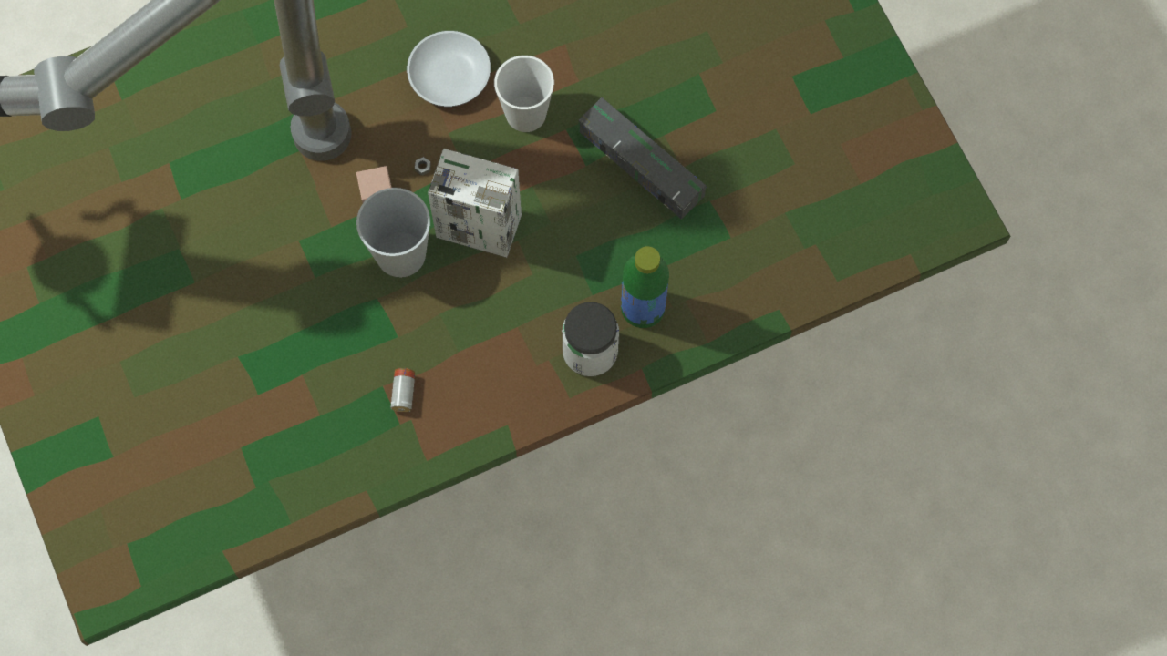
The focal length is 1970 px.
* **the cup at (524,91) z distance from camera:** 2.61 meters
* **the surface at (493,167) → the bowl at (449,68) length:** 0.26 meters
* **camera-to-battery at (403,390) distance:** 2.47 meters
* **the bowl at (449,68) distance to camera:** 2.64 meters
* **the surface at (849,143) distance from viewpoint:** 2.61 meters
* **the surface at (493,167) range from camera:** 2.43 meters
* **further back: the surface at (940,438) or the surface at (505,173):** The surface at (940,438)
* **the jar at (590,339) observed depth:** 2.41 meters
